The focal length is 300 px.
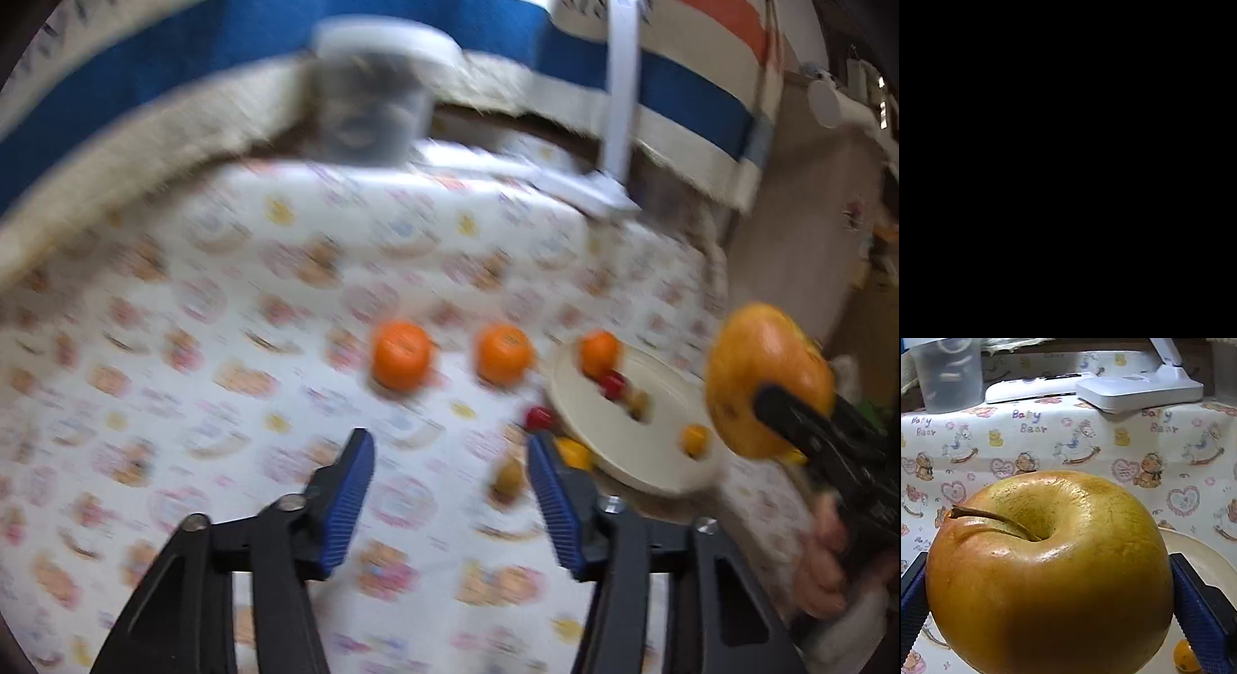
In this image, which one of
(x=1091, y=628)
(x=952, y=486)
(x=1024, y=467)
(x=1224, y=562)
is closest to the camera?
(x=1091, y=628)

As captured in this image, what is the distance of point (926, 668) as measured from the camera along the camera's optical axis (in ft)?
0.620

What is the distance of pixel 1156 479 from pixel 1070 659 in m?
0.248

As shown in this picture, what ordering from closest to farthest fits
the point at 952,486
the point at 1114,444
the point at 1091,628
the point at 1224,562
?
the point at 1091,628
the point at 1224,562
the point at 1114,444
the point at 952,486

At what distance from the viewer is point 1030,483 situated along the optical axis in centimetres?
10.3

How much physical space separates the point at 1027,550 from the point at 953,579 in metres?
0.024

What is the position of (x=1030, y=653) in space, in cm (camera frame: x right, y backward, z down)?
(-1.0, -7.4, 4.1)

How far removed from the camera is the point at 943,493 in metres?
0.345

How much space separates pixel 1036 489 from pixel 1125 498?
3.0cm

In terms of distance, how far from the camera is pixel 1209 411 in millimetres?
263

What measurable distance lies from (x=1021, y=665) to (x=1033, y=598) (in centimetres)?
2.3

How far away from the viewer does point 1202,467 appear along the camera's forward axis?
0.931ft

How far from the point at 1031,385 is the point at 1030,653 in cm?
31.1

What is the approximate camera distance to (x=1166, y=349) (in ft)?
0.906

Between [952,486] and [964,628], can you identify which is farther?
[952,486]

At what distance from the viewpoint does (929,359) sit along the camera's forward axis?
0.274 metres

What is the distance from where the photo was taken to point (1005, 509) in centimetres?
9.8

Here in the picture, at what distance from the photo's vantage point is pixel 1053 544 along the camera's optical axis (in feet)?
0.270

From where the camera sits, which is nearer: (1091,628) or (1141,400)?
(1091,628)

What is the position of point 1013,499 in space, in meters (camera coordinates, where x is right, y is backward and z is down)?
(-0.019, -0.100, -0.002)

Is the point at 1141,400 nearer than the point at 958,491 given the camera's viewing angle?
Yes

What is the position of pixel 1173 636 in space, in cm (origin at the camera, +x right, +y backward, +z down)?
(8.4, -21.0, 10.6)

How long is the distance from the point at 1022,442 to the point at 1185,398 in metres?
0.179
